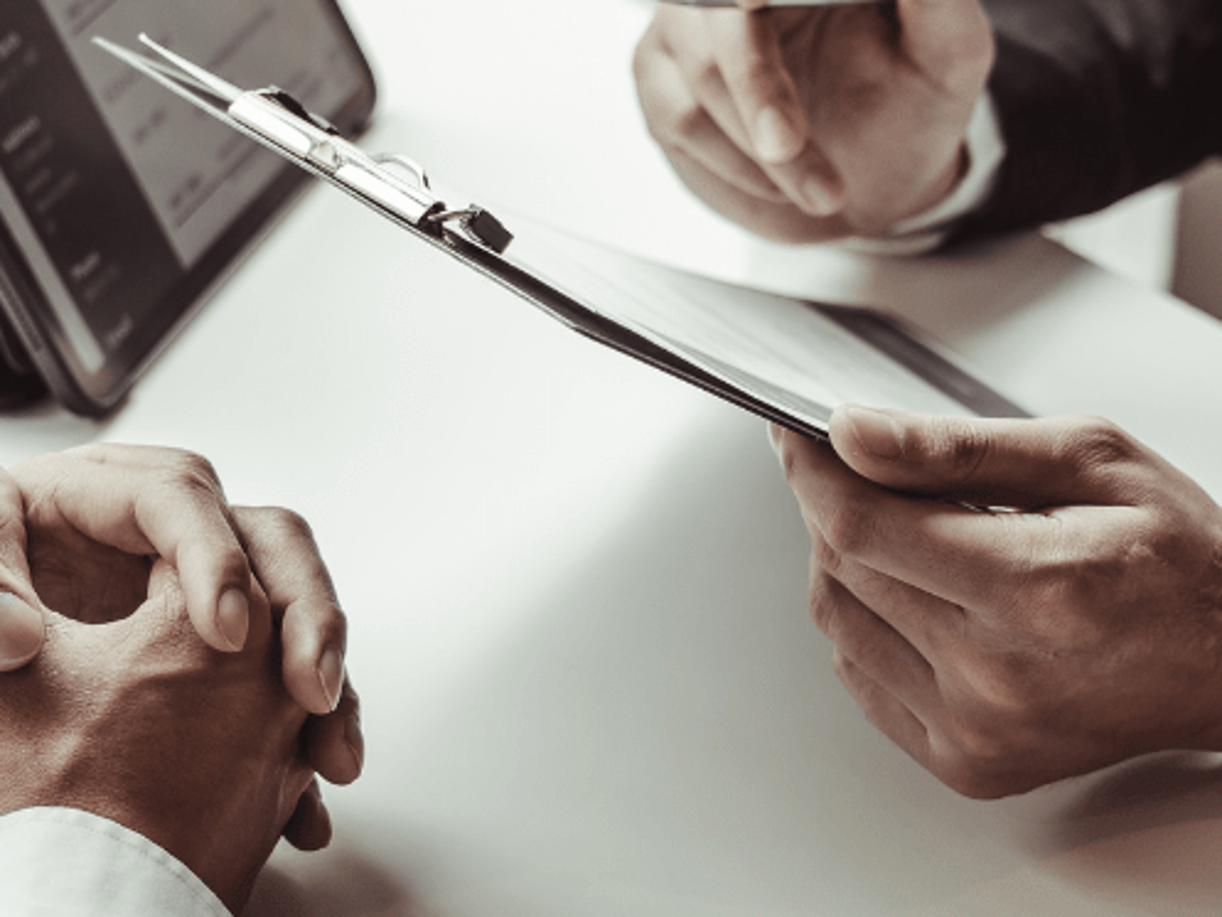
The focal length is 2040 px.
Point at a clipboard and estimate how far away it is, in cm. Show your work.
Location: (559, 281)
Edge pixels: (102, 43), (1019, 416)
Apparent size = sqrt((1019 - 102)**2 + (416 - 43)**2) = 990 px
Actual size ~ 27.8 cm
Depth = focal length * actual size / apparent size = 2040 * 27.8 / 990 = 57.3 cm
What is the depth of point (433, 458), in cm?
76.7
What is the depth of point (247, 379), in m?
0.812
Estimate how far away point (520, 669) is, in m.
0.666
